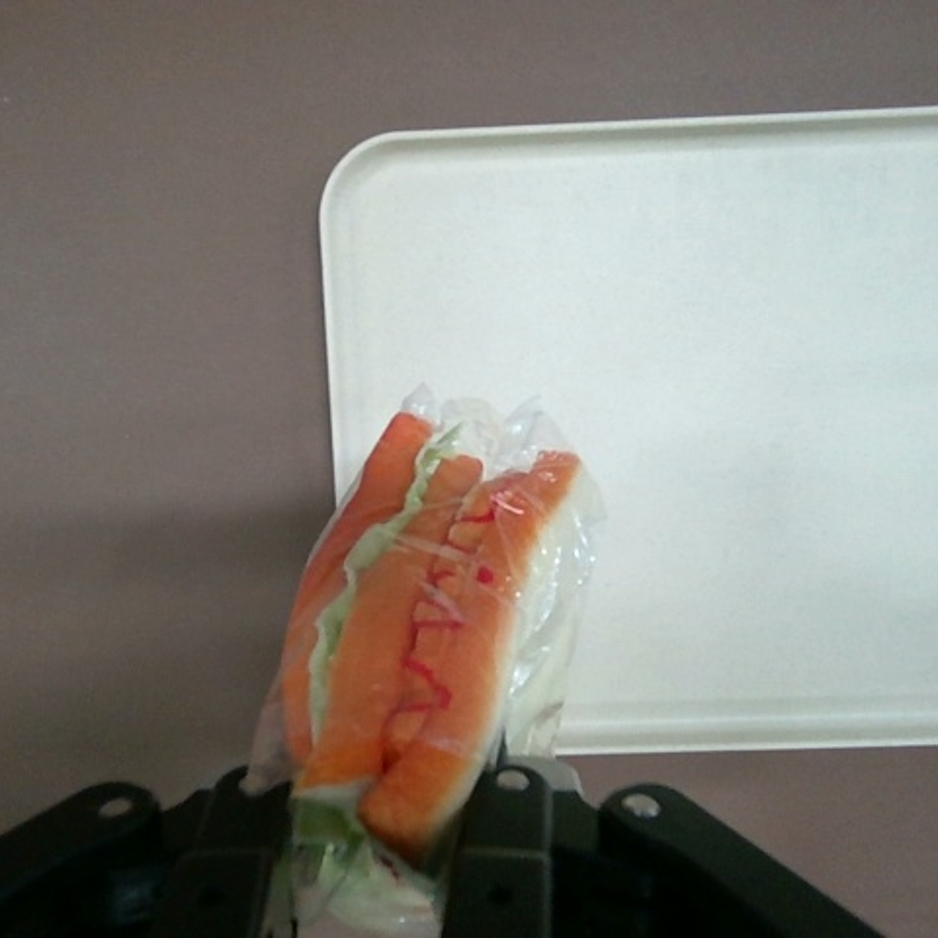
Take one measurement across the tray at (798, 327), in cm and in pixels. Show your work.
Physical size ≈ 27.1 cm
Opposite edges: (700, 120), (717, 748)
Size in the image = sqrt((717 - 700)^2 + (748 - 120)^2) = 628 px
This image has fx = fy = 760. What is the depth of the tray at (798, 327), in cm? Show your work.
Depth = focal length * physical size / size in the image = 760 * 27.1 / 628 = 32.8 cm
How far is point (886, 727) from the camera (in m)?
0.339
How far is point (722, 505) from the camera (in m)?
0.329
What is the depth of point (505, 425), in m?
0.321
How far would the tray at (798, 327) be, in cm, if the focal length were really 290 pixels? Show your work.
Depth = focal length * physical size / size in the image = 290 * 27.1 / 628 = 12.5 cm
